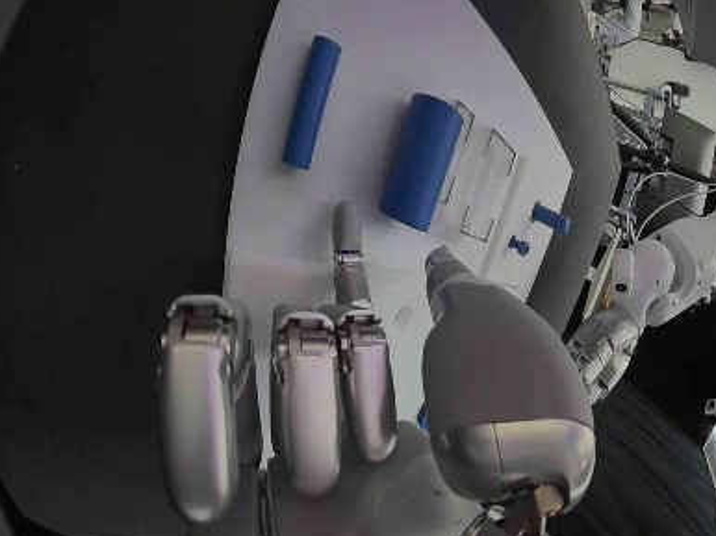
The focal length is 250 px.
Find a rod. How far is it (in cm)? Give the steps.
Pixel: (310, 101)
Edges: (292, 168), (328, 39)
Apparent span = √((328 - 292)² + (168 - 39)²) = 134 px
Physical span ≈ 5.1 cm
Depth = focal length · physical span / apparent span = 250 · 5.1 / 134 = 9.5 cm
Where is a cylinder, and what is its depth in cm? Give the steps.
Pixel: (423, 160)
Edges: (393, 152), (448, 171)
Apparent span = √((448 - 393)² + (171 - 152)²) = 58 px
Physical span ≈ 3.1 cm
Depth = focal length · physical span / apparent span = 250 · 3.1 / 58 = 13.4 cm
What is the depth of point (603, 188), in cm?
44.7
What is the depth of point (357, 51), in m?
0.110
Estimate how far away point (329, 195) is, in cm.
13.3
